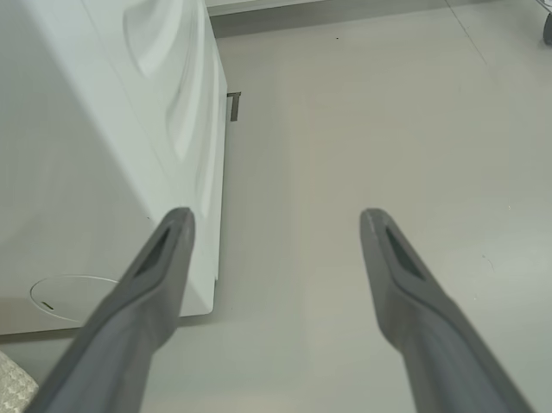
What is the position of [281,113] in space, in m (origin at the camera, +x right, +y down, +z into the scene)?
(0.007, -0.159, 0.726)

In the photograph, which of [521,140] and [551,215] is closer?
[551,215]

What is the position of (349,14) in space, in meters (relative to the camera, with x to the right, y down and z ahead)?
(0.153, -0.407, 0.913)

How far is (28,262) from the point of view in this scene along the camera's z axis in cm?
36.3

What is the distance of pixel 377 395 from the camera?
0.42 metres

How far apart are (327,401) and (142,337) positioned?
1.261 ft

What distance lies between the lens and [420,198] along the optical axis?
22.56 inches

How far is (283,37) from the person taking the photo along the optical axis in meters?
0.89

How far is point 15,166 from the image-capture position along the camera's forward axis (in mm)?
278

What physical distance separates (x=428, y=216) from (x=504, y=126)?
21.5 cm

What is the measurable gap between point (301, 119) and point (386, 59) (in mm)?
217

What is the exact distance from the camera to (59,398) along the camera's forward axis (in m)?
0.06

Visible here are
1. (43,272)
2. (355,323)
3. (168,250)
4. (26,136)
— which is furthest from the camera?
(355,323)

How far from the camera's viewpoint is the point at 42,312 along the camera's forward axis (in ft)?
1.43

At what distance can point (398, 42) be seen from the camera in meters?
0.82

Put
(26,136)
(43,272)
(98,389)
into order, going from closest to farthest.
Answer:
(98,389), (26,136), (43,272)

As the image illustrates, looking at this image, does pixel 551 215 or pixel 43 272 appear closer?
pixel 43 272

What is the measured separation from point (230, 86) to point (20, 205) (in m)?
0.55

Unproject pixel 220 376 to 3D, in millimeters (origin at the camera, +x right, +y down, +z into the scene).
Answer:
(-59, 180, 446)

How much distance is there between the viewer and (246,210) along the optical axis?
1.955 ft

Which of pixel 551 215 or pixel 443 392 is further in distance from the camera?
pixel 551 215

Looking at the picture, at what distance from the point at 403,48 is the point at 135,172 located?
66.4cm

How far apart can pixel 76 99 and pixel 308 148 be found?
1.480 ft
